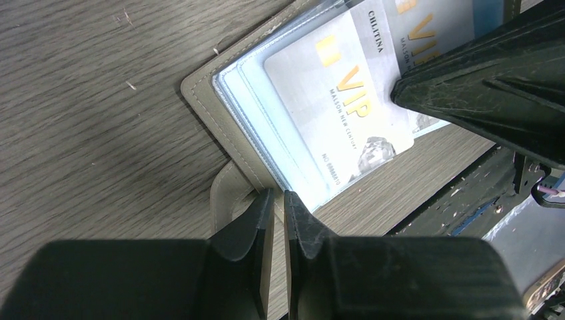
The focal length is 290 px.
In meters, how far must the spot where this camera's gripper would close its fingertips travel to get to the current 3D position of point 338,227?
0.065

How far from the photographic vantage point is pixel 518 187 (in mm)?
305

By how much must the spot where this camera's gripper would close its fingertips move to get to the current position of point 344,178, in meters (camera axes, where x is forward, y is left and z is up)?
(0.013, -0.038, 0.009)

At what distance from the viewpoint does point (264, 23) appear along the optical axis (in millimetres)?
120

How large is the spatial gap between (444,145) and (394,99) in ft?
0.360

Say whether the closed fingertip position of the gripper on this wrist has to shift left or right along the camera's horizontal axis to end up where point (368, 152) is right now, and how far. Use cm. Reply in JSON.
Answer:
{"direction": "right", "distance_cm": 5.1}

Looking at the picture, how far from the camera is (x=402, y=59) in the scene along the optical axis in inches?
5.41

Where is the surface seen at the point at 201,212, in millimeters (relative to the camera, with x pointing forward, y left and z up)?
(138, 39, -25)

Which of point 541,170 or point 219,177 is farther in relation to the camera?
point 541,170

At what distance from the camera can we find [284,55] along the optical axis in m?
0.120

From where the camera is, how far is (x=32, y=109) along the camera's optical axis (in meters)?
0.094

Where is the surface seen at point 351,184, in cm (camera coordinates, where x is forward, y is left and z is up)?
(16.7, -4.0, -1.4)

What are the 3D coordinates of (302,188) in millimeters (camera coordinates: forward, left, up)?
(153, -10, -15)

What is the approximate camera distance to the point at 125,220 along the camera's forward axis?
122 millimetres

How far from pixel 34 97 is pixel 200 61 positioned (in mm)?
56

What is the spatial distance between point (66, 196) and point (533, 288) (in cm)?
70.2

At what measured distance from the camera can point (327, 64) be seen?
0.419 feet

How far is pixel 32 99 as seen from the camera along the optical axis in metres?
0.093

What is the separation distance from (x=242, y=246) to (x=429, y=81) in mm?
105

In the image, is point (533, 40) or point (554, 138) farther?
point (554, 138)

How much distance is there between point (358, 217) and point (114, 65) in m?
0.166

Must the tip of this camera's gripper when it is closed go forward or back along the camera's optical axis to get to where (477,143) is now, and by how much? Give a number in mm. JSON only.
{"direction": "forward", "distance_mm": 96}

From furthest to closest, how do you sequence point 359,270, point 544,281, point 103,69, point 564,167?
1. point 544,281
2. point 564,167
3. point 103,69
4. point 359,270

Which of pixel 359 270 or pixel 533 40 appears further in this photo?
pixel 533 40

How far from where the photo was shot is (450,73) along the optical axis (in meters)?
0.119

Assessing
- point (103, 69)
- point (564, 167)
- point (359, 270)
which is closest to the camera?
point (359, 270)

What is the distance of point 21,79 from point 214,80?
61 mm
